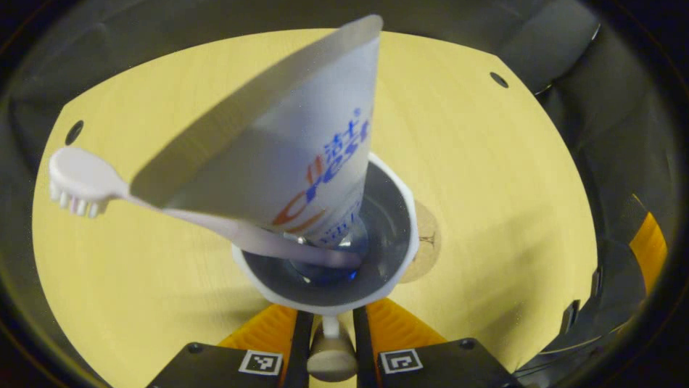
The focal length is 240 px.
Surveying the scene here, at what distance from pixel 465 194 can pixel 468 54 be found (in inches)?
18.88

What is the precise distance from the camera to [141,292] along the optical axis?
0.17 metres

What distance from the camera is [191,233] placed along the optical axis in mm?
210

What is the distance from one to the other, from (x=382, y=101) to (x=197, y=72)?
0.32 m

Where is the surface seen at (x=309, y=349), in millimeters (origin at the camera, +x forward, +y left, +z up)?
(80, 14, -78)

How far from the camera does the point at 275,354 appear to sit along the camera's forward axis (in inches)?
2.60

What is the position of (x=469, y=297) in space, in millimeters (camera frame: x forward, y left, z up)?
(235, -161, -147)

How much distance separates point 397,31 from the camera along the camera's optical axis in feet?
1.33

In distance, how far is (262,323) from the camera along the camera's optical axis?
94mm

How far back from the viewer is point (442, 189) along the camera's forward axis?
281 millimetres

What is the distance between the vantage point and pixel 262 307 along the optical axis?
198 mm

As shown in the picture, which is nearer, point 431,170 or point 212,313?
point 212,313

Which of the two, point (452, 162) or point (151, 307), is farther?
point (452, 162)

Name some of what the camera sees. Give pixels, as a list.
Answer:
- white cup (394, 199)

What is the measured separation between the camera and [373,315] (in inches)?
4.12

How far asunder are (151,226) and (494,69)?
2.657ft

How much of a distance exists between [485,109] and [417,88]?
15.2 centimetres
